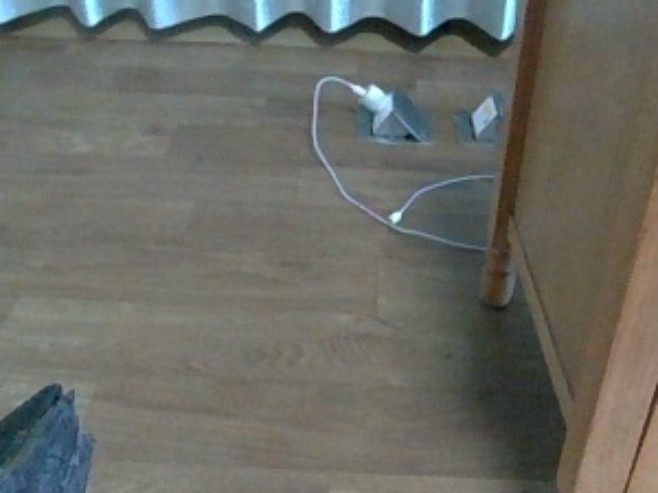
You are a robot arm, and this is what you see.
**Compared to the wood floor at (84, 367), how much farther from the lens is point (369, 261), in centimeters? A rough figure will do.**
17

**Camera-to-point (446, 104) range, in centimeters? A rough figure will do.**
150

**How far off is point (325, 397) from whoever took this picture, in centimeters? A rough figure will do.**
89

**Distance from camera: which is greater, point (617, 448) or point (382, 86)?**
point (382, 86)

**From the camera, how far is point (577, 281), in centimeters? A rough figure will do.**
64

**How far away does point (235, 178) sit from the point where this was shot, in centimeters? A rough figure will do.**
126

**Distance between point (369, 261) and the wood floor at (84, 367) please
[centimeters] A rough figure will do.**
37

